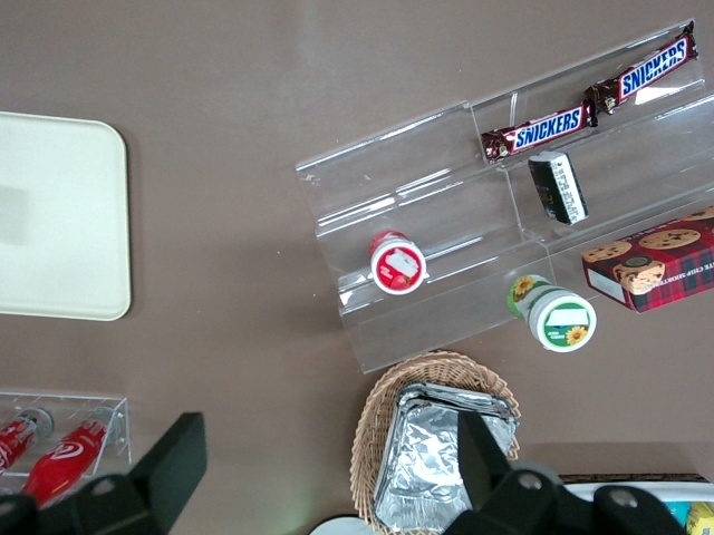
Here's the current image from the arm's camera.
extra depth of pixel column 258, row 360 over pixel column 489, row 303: 5.3 inches
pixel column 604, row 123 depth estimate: 21.6 inches
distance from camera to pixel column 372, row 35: 20.8 inches
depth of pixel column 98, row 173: 22.1 inches
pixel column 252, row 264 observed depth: 23.4 inches
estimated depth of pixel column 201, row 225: 22.9 inches
